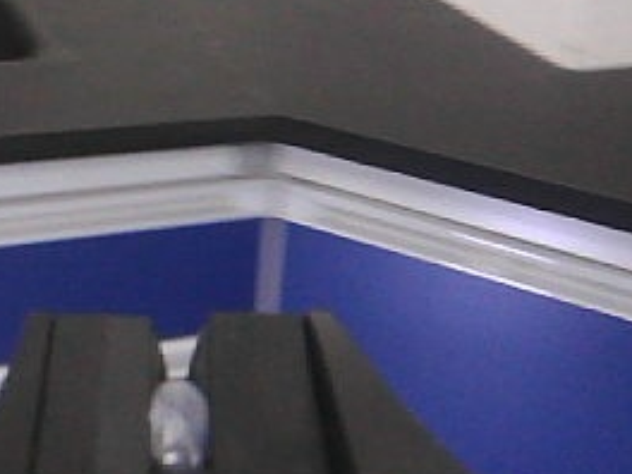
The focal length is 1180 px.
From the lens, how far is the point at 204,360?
0.352 feet

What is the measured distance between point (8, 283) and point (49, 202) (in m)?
0.071

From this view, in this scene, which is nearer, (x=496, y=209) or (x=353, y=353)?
(x=353, y=353)

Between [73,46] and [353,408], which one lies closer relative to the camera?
[353,408]

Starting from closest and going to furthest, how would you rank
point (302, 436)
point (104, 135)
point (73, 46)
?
point (302, 436) < point (104, 135) < point (73, 46)

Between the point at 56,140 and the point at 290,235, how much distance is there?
0.699 feet

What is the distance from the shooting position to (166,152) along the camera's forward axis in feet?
2.840

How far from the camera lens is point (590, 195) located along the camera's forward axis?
827 millimetres

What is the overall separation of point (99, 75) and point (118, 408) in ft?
2.736

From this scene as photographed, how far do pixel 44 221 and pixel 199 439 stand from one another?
2.562 feet

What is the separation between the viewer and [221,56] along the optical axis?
3.194ft

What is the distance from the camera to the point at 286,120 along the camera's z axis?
2.880 ft

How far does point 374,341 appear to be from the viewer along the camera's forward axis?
943 millimetres

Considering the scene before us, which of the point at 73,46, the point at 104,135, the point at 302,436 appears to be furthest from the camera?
the point at 73,46

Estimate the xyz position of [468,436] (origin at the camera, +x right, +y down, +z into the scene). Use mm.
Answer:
(113, 149, 945)

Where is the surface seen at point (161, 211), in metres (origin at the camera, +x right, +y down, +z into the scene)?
(-0.116, -0.018, 0.893)

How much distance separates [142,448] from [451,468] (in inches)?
0.97

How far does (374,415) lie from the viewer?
0.099 metres

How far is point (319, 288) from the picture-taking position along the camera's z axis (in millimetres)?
943

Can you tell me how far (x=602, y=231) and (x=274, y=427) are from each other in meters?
0.771

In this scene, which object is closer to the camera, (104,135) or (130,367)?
(130,367)

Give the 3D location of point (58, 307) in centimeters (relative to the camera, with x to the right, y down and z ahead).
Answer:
(-19.0, 5.3, 87.1)

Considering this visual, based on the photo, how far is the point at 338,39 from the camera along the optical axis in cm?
103.7
